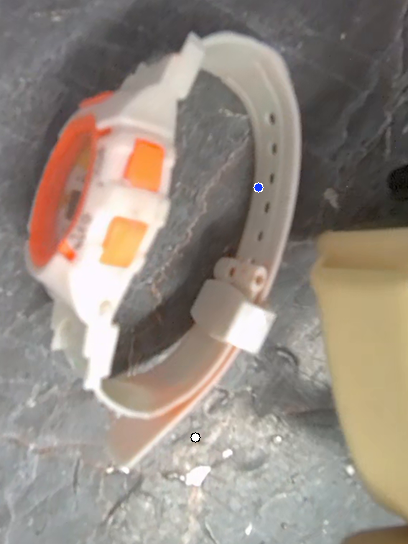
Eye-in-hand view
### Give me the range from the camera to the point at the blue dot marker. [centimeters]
10 cm

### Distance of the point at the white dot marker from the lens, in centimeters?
10 cm

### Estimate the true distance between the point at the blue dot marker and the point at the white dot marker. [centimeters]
5 cm

